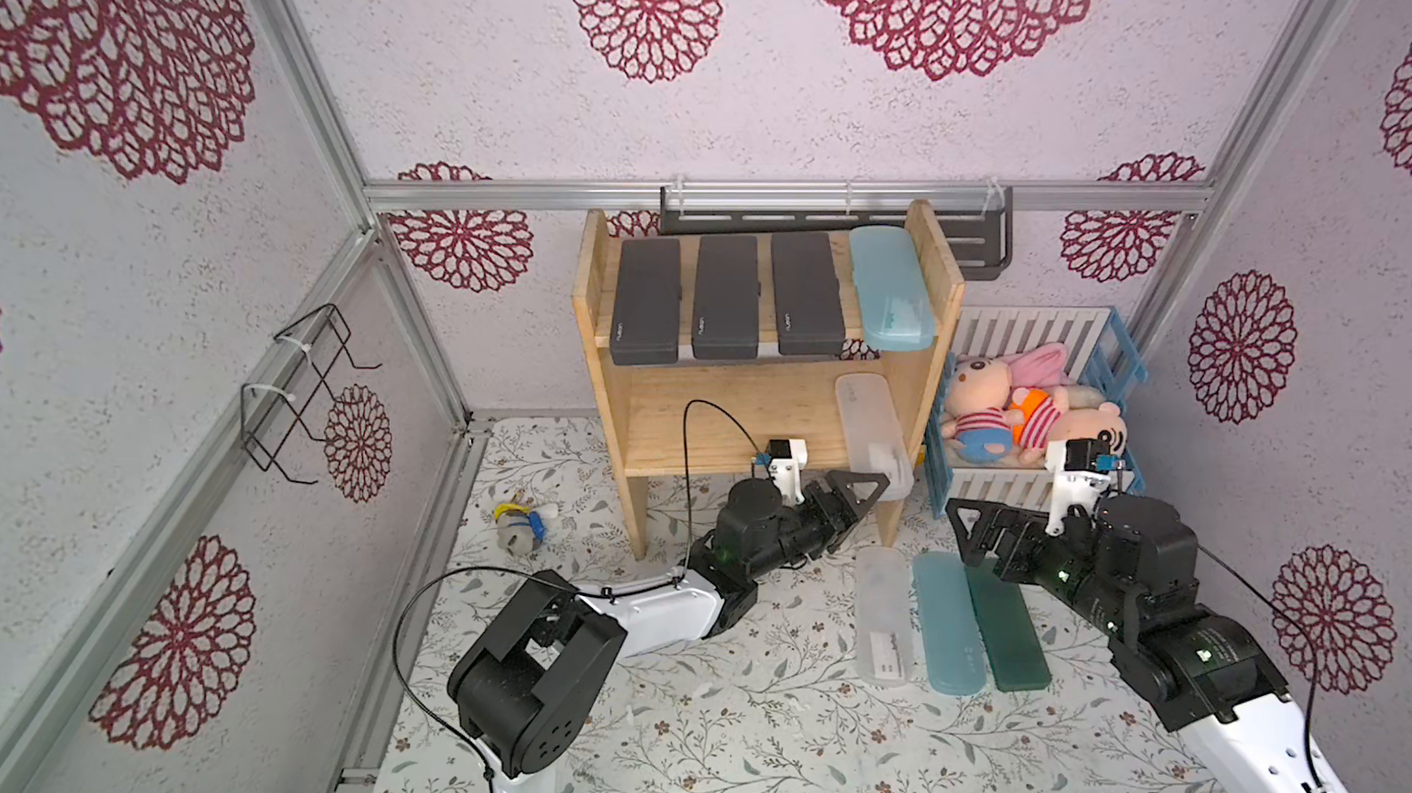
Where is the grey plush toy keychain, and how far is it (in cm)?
(521, 530), 101.8 cm
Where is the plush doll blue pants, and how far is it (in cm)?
(980, 428), 106.7 cm
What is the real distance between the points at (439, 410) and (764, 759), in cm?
84.7
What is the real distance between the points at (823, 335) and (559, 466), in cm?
64.2
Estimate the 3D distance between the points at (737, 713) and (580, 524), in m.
0.400
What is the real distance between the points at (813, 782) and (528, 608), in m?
0.485
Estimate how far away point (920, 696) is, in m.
0.906
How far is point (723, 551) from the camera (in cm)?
72.2
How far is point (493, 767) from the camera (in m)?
0.537
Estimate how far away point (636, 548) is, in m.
1.023
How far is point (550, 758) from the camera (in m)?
0.514
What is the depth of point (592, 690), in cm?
51.2
